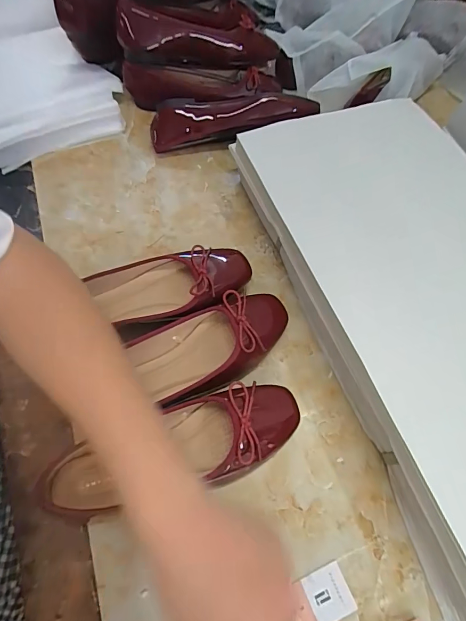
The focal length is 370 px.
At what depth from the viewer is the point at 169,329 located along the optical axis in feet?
1.322

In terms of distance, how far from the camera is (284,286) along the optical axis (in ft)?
1.525

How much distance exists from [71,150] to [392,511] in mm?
603

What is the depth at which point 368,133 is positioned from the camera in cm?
50.5

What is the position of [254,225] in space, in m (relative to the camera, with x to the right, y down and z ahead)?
(0.028, -0.116, 0.504)

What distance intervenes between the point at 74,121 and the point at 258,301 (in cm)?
37.6

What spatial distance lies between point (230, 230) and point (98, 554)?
380 millimetres

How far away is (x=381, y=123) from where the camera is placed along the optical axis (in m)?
0.495

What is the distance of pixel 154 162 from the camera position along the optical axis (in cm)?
55.0

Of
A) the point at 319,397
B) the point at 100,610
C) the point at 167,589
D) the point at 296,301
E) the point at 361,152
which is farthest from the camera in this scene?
the point at 361,152

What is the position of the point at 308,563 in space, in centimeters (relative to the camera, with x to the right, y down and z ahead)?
(6.7, 22.5, 34.3)

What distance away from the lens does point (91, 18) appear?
0.532 metres

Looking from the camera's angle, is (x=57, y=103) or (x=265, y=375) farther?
(x=57, y=103)

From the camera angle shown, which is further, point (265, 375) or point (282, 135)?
point (282, 135)

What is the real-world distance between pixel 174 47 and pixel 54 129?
21.8cm

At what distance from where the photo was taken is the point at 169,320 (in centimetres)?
39.1

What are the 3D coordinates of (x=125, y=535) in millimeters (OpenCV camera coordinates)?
(-96, 200, 338)

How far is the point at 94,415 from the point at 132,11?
57.3 centimetres

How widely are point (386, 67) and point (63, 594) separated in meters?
0.726

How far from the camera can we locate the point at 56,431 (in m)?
0.383

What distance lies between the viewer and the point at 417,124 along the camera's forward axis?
479 millimetres

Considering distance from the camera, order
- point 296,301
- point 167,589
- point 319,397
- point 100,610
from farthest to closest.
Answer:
point 296,301 → point 319,397 → point 100,610 → point 167,589

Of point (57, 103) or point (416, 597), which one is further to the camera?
point (57, 103)
